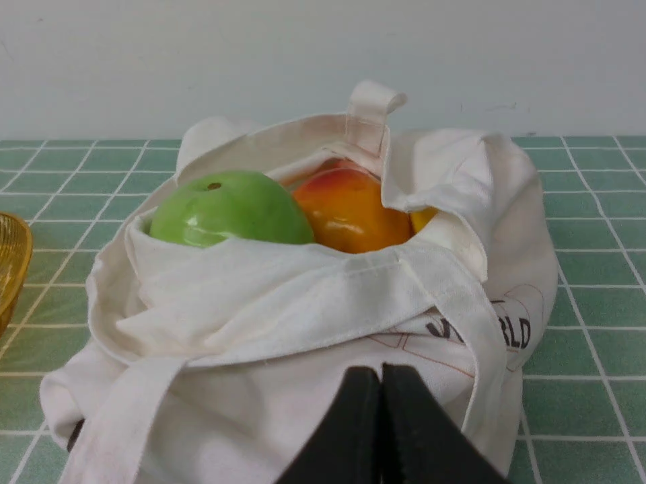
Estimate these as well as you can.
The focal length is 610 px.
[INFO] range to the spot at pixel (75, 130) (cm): 59.2
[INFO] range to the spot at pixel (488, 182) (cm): 30.8
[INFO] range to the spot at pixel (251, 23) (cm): 52.5
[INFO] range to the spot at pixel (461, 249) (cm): 27.6
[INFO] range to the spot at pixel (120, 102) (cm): 57.2
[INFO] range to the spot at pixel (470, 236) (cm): 27.6
